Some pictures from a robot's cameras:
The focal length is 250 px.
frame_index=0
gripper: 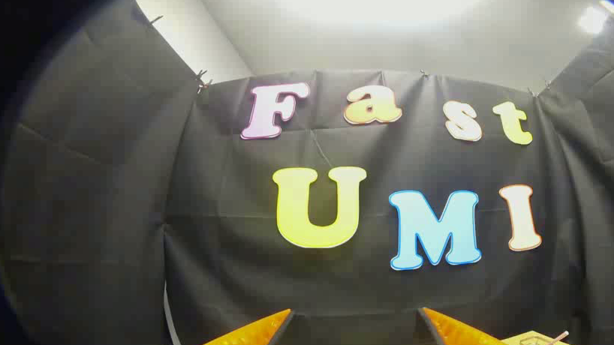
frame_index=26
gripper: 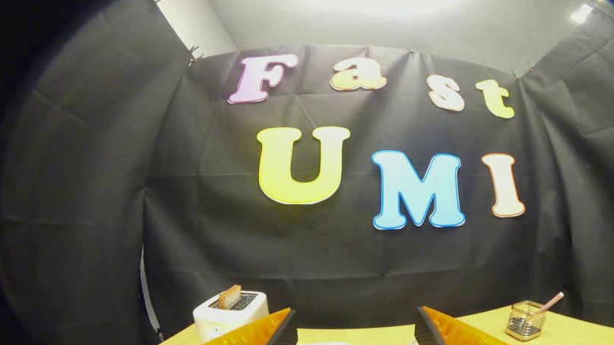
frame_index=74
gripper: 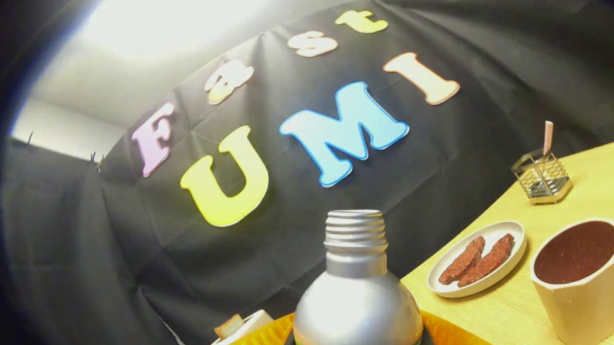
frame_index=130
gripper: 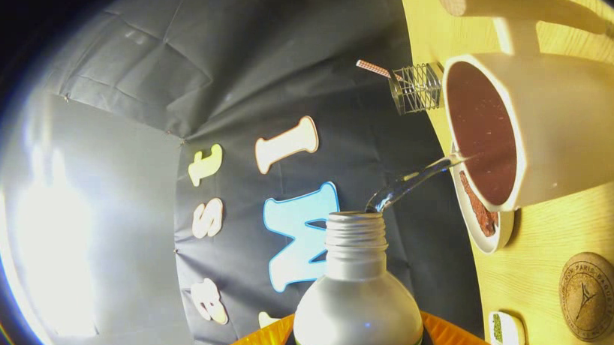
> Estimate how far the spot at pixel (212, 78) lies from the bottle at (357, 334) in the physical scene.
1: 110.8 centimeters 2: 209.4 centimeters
1
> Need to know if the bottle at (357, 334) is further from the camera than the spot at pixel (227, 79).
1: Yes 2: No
2
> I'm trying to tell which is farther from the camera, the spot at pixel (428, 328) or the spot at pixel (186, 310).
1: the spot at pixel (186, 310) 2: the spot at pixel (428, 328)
1
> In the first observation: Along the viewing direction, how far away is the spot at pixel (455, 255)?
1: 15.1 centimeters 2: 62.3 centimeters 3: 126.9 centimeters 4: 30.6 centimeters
2
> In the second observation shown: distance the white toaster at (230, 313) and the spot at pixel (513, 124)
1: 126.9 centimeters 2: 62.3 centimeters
1
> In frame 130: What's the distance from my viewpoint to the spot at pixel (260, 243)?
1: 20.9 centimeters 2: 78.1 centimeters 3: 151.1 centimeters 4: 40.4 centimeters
2
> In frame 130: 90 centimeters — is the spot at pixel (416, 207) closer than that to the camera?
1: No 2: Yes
2
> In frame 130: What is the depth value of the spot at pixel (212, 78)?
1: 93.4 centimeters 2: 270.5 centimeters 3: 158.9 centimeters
1
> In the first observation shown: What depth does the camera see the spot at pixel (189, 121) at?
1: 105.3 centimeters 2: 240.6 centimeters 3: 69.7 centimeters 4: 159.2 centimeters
1
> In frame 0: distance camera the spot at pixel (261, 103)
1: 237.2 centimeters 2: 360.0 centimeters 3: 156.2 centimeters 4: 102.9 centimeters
4
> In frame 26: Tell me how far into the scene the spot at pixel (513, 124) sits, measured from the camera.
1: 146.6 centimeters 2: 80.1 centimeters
2
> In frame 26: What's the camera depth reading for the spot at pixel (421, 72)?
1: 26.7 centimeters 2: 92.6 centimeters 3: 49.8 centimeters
2
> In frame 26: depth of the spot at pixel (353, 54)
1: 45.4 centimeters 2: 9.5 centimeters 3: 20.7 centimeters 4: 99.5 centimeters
4
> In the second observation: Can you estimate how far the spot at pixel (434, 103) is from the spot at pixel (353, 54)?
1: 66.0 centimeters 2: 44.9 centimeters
2
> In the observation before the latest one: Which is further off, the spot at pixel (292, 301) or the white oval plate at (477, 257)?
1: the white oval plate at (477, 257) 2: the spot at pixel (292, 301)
2
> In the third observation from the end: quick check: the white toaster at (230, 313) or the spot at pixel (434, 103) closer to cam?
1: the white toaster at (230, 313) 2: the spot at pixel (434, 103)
1
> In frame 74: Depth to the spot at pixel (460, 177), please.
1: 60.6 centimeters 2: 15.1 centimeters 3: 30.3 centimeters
1
